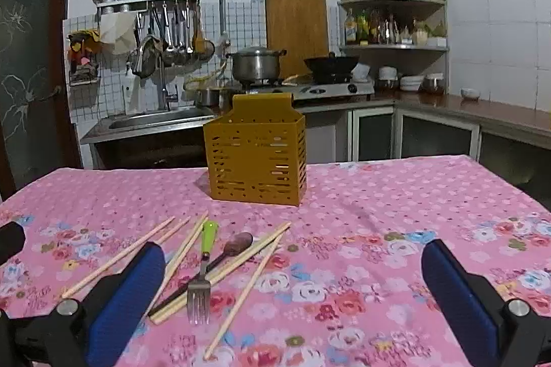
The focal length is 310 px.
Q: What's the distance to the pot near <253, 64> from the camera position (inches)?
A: Roughly 57.3 in from the viewpoint.
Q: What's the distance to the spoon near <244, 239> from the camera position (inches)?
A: Roughly 14.4 in from the viewpoint.
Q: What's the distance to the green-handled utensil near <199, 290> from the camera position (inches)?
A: Roughly 11.0 in from the viewpoint.
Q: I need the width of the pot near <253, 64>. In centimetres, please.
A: Close to 23.5 cm.
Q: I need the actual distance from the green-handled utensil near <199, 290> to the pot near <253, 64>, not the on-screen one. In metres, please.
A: 1.303 m
